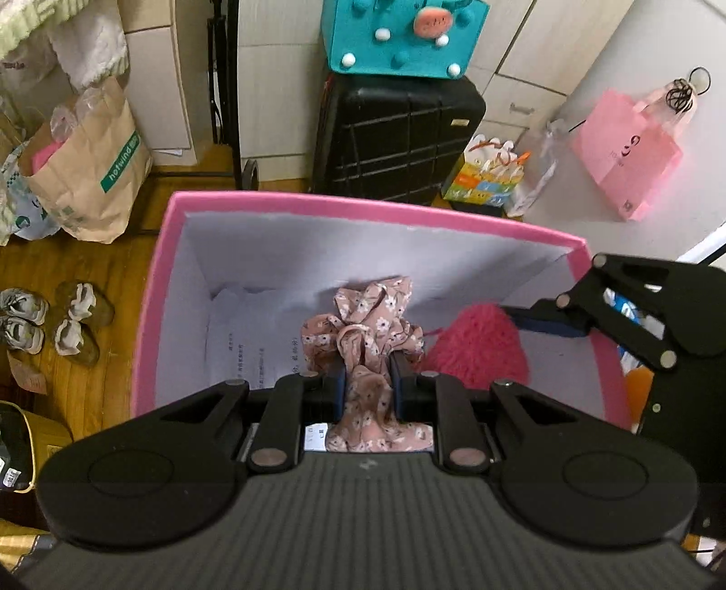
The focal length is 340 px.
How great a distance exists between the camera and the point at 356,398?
11.8 centimetres

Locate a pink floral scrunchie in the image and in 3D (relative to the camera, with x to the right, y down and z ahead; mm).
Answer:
(368,327), at (1, 20, 142)

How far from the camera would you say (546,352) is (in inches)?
6.90

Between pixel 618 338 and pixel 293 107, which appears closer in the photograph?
pixel 618 338

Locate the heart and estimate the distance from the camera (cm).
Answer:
(477, 347), 15.1 cm

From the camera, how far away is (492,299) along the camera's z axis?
0.213m

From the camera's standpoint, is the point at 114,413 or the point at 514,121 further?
the point at 514,121

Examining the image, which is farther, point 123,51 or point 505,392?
point 123,51

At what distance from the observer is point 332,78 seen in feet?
1.880

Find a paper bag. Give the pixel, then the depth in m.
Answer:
[91,168], 0.517 m

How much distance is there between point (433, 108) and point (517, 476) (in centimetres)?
68.7

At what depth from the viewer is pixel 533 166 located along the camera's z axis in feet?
3.304

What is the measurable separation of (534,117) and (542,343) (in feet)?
3.547

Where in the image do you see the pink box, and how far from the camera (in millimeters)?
[363, 207], 130 millimeters

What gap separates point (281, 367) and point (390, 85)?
57.8 cm

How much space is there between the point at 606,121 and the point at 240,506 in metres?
1.044

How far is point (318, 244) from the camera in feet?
0.480

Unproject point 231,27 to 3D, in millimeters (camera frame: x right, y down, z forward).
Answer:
(-202, -380, 374)

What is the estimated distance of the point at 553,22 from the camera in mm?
598

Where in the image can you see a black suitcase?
[399, 136]

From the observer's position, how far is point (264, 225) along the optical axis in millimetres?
130

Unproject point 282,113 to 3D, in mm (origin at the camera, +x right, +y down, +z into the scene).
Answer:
(-212, -427, 776)

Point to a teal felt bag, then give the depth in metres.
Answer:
[403, 32], 0.482 metres
